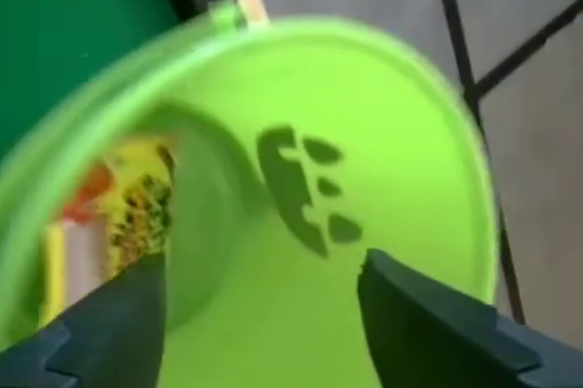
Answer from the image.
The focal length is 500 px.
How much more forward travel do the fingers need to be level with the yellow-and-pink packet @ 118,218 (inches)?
2.4

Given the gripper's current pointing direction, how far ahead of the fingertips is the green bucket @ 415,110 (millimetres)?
37

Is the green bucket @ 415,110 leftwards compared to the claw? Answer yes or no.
No

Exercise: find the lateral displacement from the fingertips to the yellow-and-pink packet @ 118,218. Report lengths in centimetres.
left 4.6

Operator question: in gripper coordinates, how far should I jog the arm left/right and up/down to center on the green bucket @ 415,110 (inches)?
right 1.6, up 1.1

